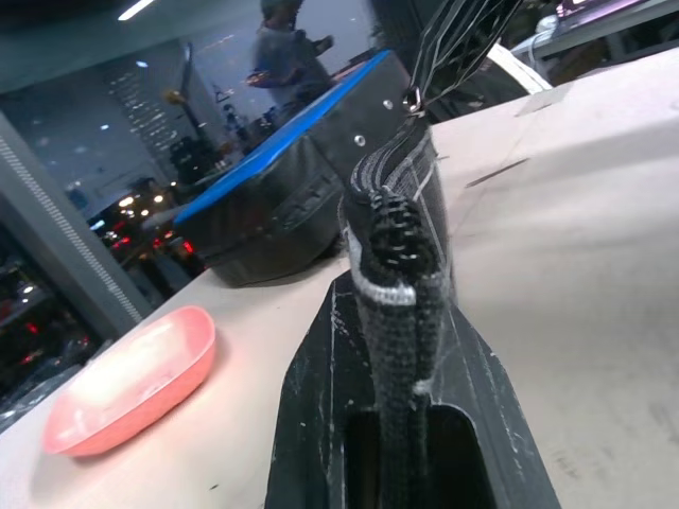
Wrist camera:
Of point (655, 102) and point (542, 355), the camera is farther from point (655, 102).
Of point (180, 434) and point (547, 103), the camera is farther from point (547, 103).
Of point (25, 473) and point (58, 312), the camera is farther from point (58, 312).
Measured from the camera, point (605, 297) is 22.4 cm away.
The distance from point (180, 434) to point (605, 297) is 30.3 cm.
